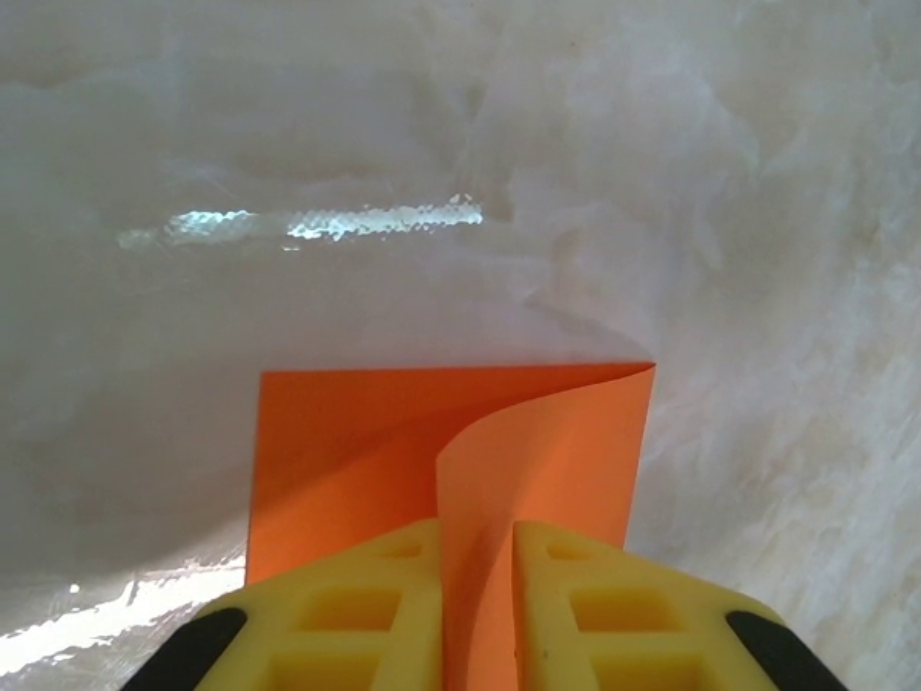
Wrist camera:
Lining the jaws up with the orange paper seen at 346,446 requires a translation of 2.5cm to the left and 0.6cm up.
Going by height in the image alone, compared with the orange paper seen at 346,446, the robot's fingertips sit lower.
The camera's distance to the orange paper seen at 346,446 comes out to 10.7cm.
